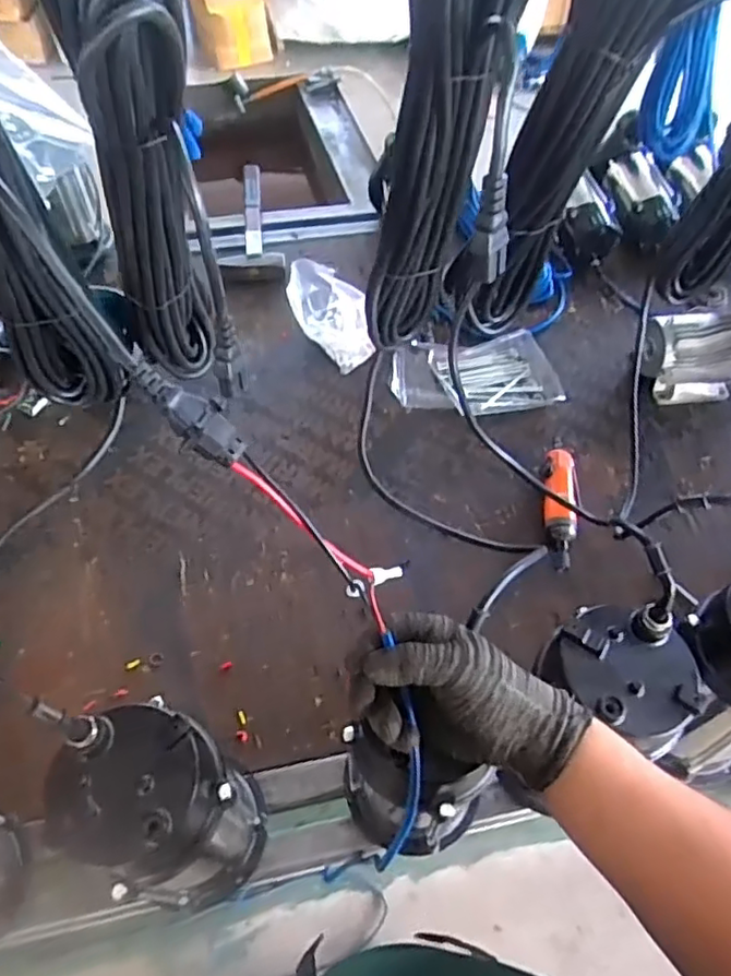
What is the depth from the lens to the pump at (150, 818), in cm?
57.3
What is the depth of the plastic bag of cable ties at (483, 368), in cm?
104.1
